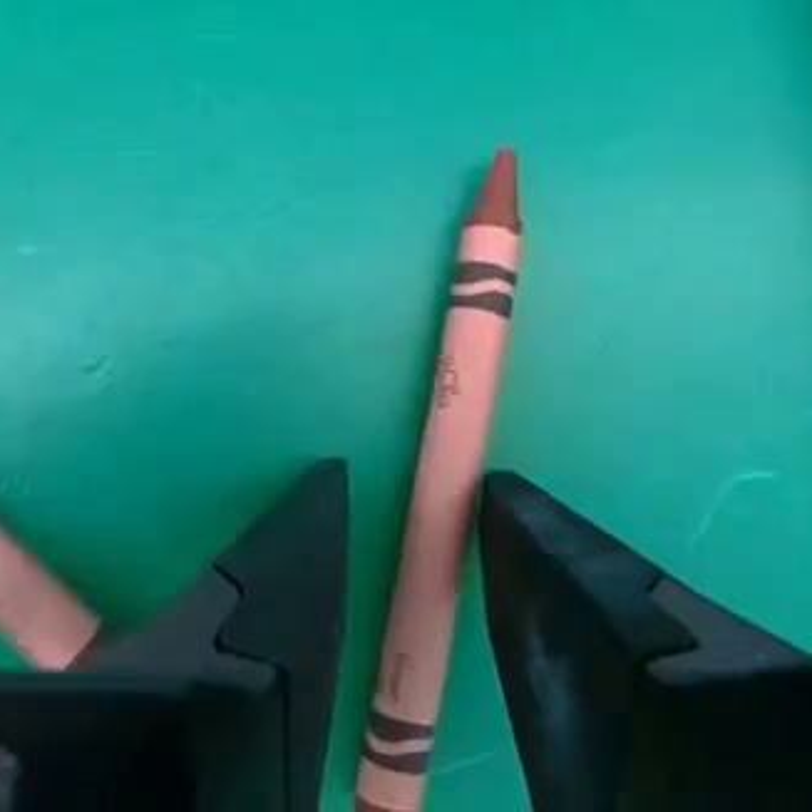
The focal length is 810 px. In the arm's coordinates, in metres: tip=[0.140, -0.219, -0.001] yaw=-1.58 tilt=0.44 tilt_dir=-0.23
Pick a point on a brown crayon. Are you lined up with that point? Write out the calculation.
Brown crayon: pixel (440, 470)
Spot straight below the gripper: (399, 505)
Offset right in the picture ≈ 0.004 m
Offset up in the picture ≈ 0.006 m
Picture right, in the arm's axes = (cos(yaw), sin(yaw)) = (cos(-1.58), sin(-1.58)) = (-0.009, -1.000)
Picture up, in the arm's axes = (-sin(yaw), cos(yaw)) = (1.000, -0.009)
Move = offset right * picture right + offset up * picture up = 0.004 * (-0.009, -1.000) + 0.006 * (1.000, -0.009) = (0.006, -0.004) m
New position = tip + move = (0.140, -0.219) + (0.006, -0.004) = (0.146, -0.223) m
Distance to move = sqrt(0.006^2 + (-0.004)^2) = 0.007 m
Lined up (within 0.02 m)? 0.007 < 0.02, so yes
